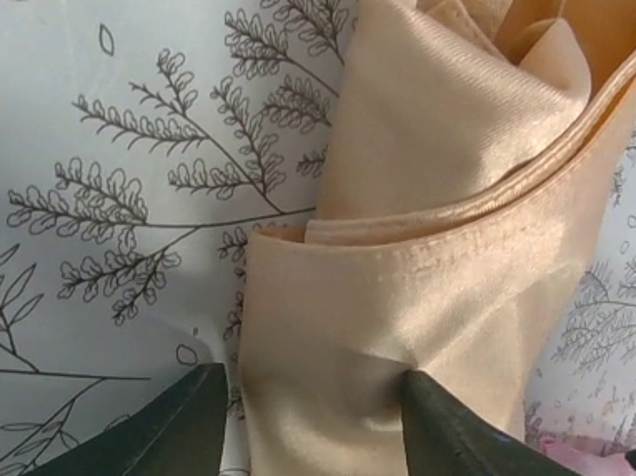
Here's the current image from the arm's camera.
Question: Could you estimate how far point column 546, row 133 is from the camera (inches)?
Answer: around 5.1 in

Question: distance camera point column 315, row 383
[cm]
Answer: around 14.5 cm

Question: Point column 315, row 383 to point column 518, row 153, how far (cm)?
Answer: around 6.5 cm

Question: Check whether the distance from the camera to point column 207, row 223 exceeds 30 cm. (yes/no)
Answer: no

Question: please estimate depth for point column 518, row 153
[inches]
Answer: around 5.0 in

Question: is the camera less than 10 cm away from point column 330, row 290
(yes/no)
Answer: no

